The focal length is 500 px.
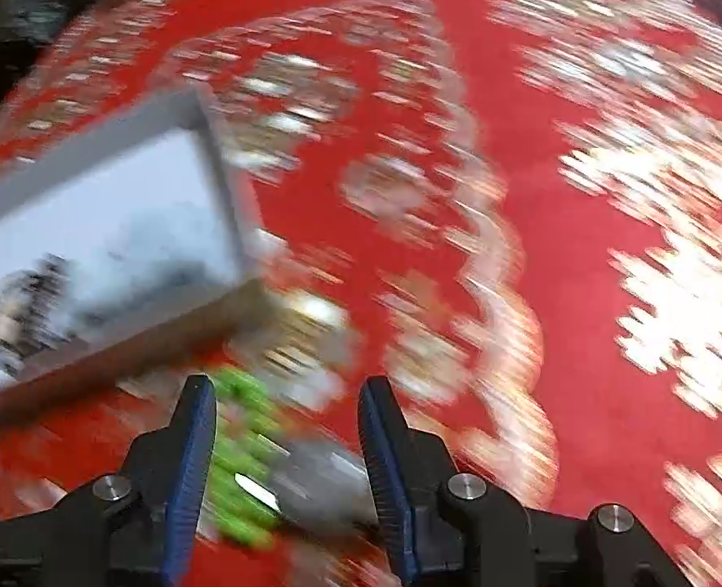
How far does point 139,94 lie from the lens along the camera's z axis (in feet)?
1.401

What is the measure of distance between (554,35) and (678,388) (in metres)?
0.300

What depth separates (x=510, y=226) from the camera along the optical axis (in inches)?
9.66

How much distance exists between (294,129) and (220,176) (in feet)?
0.203

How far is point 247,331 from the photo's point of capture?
9.27 inches

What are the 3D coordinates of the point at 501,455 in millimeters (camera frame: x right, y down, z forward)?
(55, 61, 181)

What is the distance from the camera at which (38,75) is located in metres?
0.565

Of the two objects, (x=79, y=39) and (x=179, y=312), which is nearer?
(x=179, y=312)

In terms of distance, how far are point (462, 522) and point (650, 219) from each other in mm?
219

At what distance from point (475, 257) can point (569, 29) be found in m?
0.263

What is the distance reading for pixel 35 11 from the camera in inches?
27.45

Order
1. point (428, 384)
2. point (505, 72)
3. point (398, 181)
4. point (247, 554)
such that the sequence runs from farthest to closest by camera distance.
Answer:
point (505, 72)
point (398, 181)
point (428, 384)
point (247, 554)

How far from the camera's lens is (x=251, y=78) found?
15.33 inches

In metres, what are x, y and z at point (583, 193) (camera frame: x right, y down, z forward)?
(0.121, -0.051, 0.249)

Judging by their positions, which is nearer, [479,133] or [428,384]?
[428,384]

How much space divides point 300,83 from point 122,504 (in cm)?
35.8

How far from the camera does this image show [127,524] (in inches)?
2.71

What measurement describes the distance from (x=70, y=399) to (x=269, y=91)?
0.272 meters

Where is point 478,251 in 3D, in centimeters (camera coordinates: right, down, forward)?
(5.7, -2.0, 24.0)

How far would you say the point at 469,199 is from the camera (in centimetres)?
26.1

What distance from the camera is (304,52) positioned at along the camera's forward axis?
401 mm

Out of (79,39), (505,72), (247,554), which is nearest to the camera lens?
(247,554)

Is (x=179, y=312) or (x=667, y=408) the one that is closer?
(x=667, y=408)
